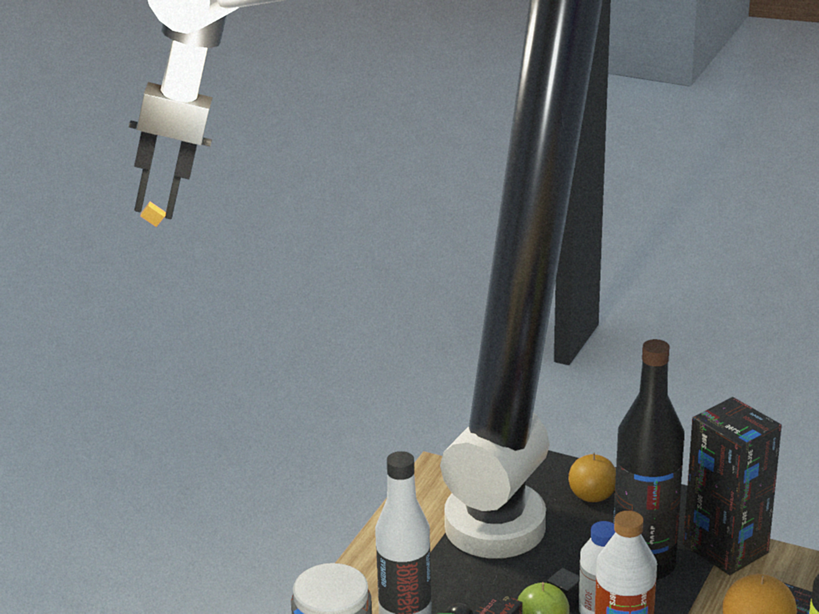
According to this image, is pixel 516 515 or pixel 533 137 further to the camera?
pixel 516 515

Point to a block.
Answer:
[153,214]

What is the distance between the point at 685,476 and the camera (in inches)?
128.28

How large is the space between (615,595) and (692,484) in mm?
248

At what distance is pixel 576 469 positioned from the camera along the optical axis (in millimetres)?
2178

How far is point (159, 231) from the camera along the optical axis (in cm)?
414.9

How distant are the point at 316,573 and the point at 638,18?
3.16m

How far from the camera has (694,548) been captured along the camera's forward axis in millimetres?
2102

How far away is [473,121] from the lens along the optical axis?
4651 mm

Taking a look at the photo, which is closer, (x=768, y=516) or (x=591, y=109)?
(x=768, y=516)

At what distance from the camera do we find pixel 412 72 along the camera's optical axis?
4946 mm

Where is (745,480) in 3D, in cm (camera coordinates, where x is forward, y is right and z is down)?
(200.6, 38.4, 19.9)

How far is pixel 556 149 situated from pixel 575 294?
172.2cm

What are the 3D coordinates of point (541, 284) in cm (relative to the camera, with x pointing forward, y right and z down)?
(192.1, 14.4, -2.5)

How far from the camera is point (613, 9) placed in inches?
189.00

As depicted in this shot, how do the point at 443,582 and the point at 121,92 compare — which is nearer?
the point at 443,582

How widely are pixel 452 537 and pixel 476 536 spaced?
0.04 metres

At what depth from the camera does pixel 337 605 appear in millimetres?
1854
